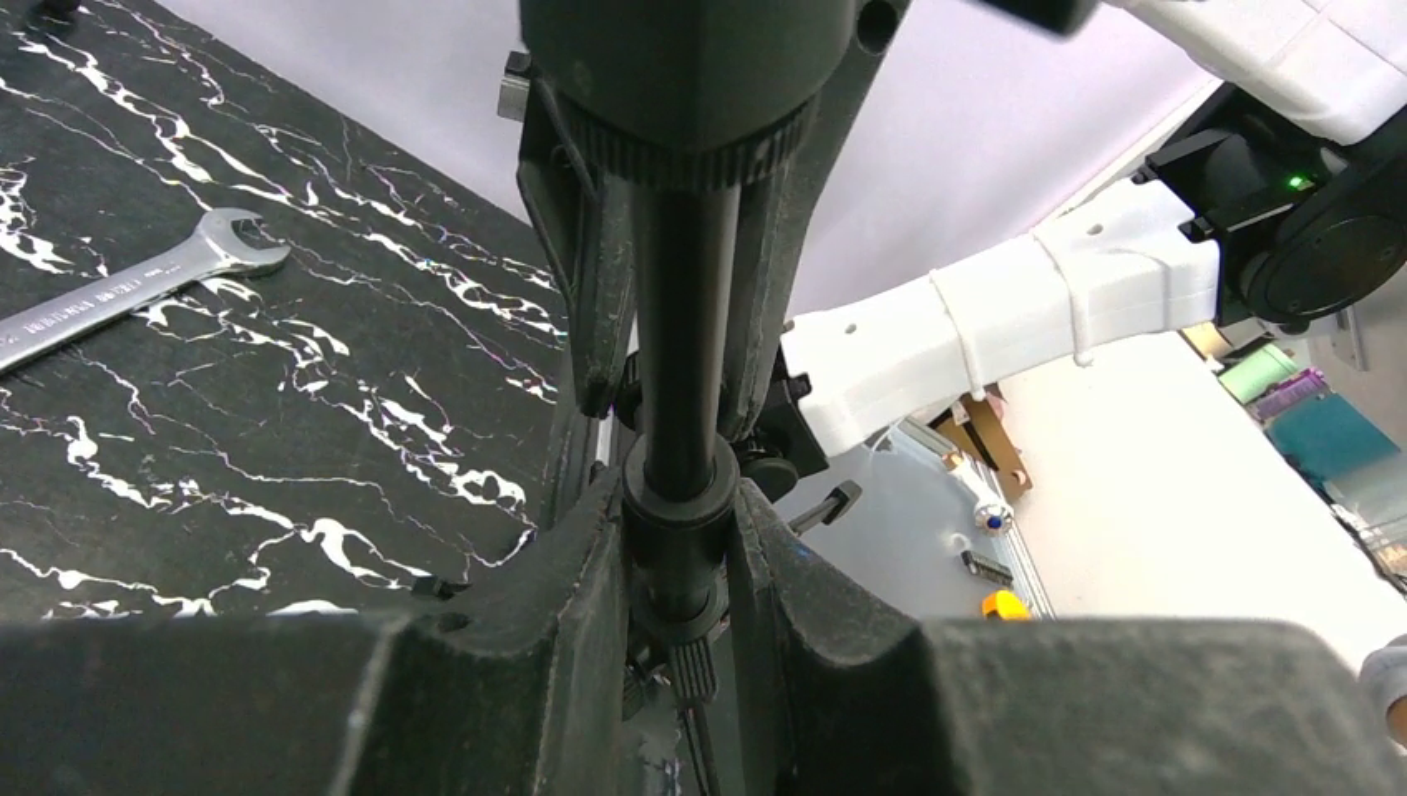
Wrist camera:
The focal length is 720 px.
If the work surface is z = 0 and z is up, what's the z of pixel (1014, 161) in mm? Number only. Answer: 274
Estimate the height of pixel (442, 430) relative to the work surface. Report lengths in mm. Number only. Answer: 0
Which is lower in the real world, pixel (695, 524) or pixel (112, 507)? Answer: pixel (112, 507)
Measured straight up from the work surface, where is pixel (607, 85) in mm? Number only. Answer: 288
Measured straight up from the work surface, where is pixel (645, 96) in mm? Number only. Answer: 289
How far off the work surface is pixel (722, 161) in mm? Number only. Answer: 288
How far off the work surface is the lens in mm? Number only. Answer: 309
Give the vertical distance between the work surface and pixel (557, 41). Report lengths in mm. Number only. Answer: 288
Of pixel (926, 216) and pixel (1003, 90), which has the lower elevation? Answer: pixel (926, 216)
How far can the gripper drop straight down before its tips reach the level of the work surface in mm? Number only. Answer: 217
